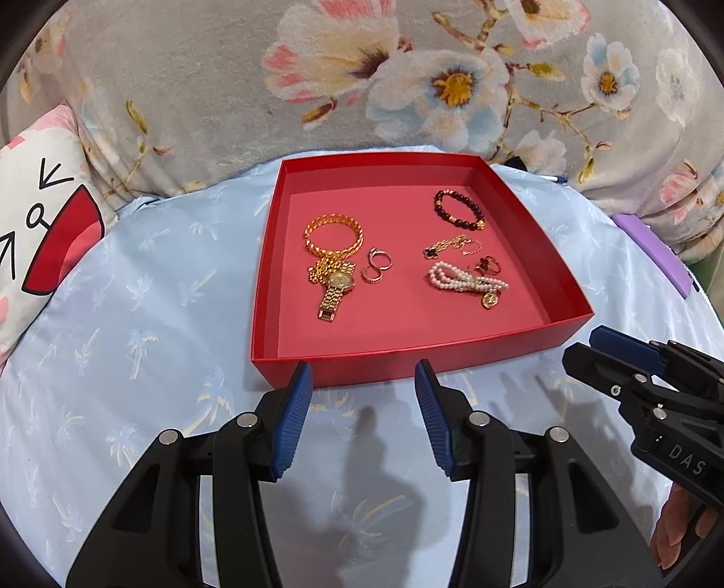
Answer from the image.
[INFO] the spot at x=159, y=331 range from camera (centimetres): 19.8
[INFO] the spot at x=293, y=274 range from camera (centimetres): 23.7
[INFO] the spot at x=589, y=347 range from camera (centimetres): 10.3
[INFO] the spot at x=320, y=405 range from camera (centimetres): 16.6
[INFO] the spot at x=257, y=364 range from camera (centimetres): 13.9
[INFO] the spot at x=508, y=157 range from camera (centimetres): 41.1
